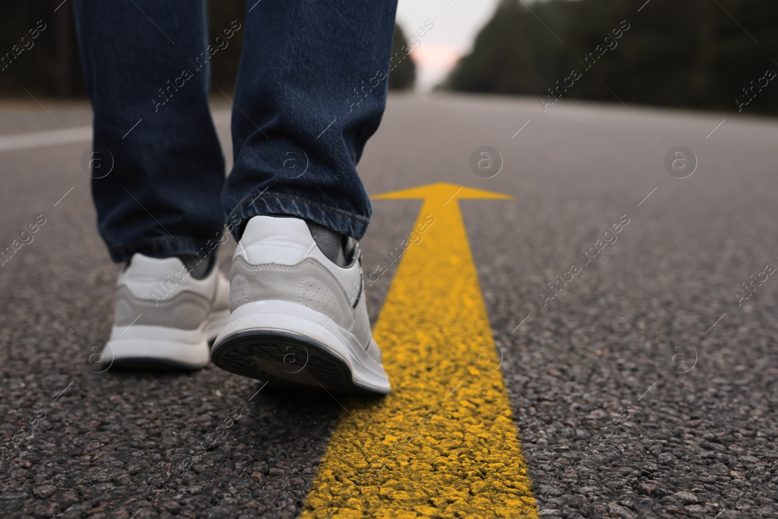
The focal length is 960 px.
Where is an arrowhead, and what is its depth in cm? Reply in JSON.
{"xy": [441, 193], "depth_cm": 183.6}
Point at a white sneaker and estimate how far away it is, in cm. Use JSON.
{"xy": [298, 313], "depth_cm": 61.9}
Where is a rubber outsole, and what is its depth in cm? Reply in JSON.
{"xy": [286, 361], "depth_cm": 62.5}
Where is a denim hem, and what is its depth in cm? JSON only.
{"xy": [299, 211], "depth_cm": 64.0}
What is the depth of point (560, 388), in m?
0.727
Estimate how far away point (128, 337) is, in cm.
74.9
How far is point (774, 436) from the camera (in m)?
0.660
